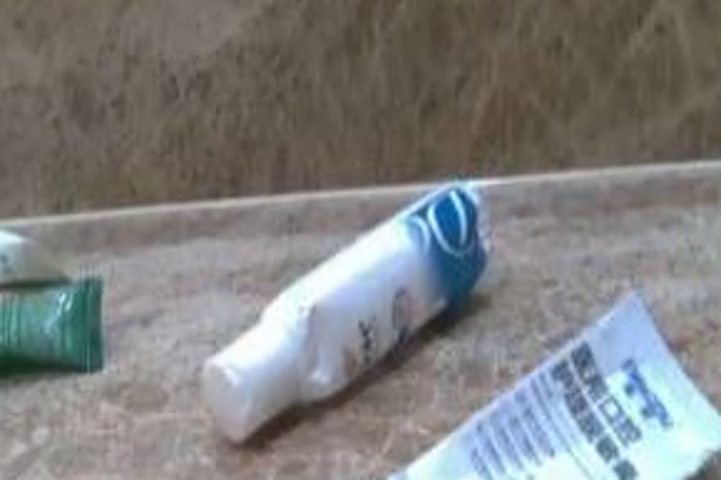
Now determine: the green tube at (43, 332) or the white mini tube at (341, 319), which is farther from the camera?
A. the green tube
B. the white mini tube
Answer:
A
How long is it, the white mini tube at (341, 319)?
A. 135 millimeters
B. 19 millimeters
C. 70 millimeters
D. 37 millimeters
Answer:
A
